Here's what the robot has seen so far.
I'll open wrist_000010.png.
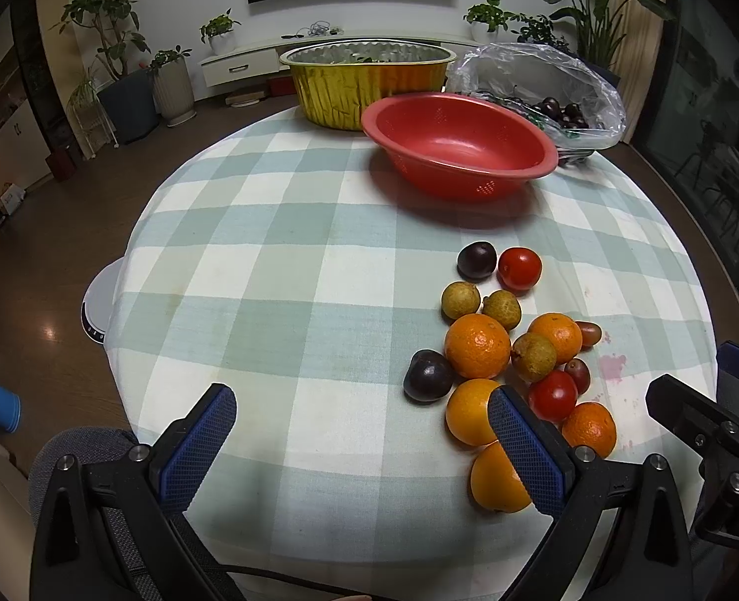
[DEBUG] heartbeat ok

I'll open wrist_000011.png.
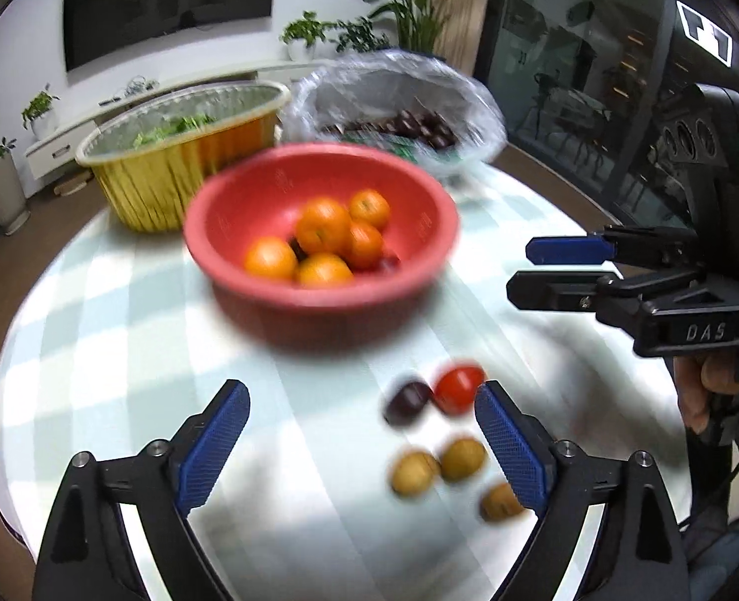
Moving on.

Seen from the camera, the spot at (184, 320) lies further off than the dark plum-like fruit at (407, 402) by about 0.036 meters.
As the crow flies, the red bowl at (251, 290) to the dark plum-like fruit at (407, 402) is 0.099 meters.
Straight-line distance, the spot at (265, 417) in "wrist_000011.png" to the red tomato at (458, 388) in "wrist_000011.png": 0.110 meters.
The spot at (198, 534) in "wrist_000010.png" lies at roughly 0.117 meters from the camera.
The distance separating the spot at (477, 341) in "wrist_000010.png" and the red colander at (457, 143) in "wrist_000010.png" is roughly 0.278 meters.
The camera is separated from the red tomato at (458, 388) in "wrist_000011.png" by 0.160 meters.
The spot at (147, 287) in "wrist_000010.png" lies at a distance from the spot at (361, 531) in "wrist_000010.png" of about 0.246 meters.
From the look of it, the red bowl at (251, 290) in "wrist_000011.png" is 0.146 meters from the camera.
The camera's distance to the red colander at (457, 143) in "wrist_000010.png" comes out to 0.327 meters.
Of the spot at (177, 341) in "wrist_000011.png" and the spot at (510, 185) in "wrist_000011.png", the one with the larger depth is the spot at (510, 185) in "wrist_000011.png".
